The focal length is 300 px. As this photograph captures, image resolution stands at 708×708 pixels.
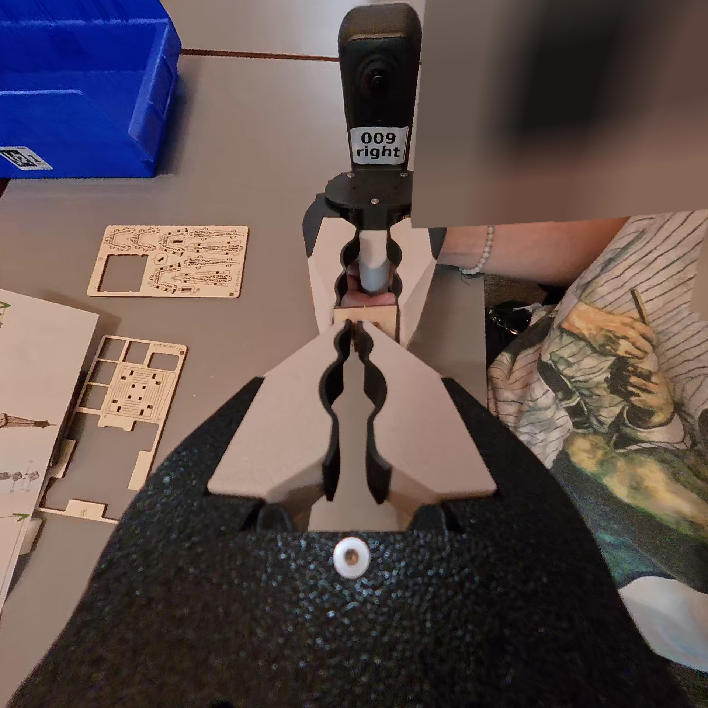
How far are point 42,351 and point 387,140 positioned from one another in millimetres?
344

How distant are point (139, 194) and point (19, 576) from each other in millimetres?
401

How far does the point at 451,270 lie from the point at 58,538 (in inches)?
17.77

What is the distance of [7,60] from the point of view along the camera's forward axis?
40.9cm

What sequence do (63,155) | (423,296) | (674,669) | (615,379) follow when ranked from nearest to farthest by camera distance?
(423,296), (615,379), (63,155), (674,669)

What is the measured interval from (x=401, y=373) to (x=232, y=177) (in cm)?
39.0

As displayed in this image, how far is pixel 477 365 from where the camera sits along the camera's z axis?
297 mm

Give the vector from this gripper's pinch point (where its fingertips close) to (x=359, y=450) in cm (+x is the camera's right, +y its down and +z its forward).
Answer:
(0.5, 10.4, 12.4)

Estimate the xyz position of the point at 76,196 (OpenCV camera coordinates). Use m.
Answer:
(-0.341, -0.193, 0.364)

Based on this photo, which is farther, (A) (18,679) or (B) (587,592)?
(A) (18,679)

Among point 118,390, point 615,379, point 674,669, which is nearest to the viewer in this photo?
point 615,379

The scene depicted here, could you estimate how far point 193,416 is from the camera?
0.288 m

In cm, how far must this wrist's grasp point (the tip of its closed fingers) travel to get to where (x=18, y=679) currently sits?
38.4

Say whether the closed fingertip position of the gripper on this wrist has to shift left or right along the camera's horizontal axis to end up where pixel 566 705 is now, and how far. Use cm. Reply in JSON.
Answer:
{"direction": "right", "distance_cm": 2.6}

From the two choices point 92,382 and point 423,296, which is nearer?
point 423,296

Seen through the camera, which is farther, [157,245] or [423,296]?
[157,245]

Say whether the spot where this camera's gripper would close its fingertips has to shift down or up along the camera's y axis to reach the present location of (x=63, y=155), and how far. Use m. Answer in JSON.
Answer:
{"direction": "up", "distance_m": 0.211}

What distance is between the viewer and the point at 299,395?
89 millimetres

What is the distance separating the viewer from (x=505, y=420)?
11.86 inches

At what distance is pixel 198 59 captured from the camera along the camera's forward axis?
1.414 feet

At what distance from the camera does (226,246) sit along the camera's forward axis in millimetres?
339

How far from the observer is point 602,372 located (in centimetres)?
23.8

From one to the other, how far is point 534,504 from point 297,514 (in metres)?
0.053

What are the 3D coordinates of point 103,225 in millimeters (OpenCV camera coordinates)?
(-296, -152, 352)

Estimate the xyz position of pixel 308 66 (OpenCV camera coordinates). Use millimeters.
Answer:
(-65, -409, 423)

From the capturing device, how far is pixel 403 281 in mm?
167

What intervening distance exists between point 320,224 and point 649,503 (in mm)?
304
